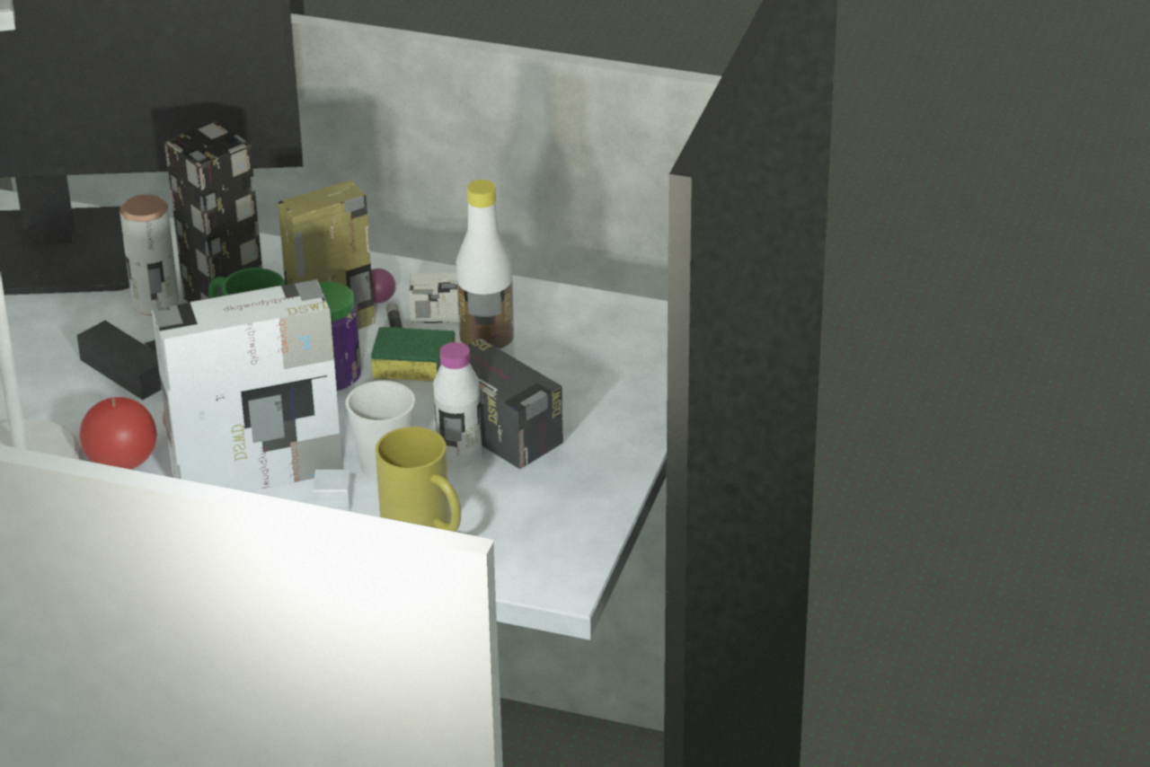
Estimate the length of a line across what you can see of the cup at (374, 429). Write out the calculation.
Physical size ≈ 6.3 cm
Edges: (353, 435), (412, 421)
Apparent size = sqrt((412 - 353)^2 + (435 - 421)^2) = 61 px
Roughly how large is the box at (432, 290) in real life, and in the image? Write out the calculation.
Physical size ≈ 5.6 cm
Edges: (432, 273), (434, 322)
Apparent size = sqrt((434 - 432)^2 + (322 - 273)^2) = 49 px
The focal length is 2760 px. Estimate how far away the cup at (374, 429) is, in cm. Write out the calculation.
Distance = focal length * physical size / apparent size = 2760 * 6.3 / 61 = 285.0 cm
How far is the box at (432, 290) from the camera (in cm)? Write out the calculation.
Distance = focal length * physical size / apparent size = 2760 * 5.6 / 49 = 315.4 cm
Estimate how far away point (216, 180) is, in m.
3.005
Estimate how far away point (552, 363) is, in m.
3.034
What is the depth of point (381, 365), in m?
3.002
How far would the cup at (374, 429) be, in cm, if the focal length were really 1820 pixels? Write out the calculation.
Distance = focal length * physical size / apparent size = 1820 * 6.3 / 61 = 188.0 cm
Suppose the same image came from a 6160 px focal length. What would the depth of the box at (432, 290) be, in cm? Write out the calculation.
Distance = focal length * physical size / apparent size = 6160 * 5.6 / 49 = 704.0 cm
